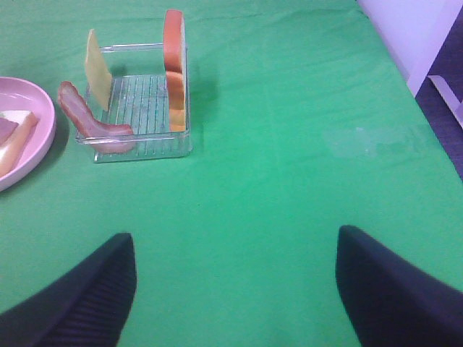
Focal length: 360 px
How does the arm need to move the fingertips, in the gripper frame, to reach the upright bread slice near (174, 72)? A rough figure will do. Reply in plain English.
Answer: It needs 6 centimetres to the left, 2 centimetres up and 32 centimetres forward.
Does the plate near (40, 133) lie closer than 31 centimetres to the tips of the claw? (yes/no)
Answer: no
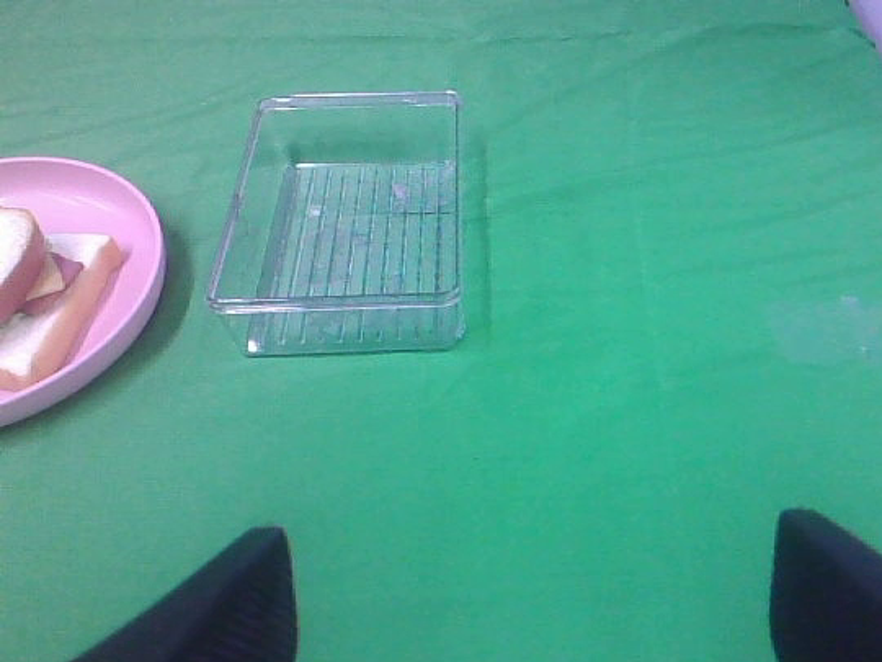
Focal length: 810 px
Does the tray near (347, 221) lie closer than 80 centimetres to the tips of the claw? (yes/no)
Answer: yes
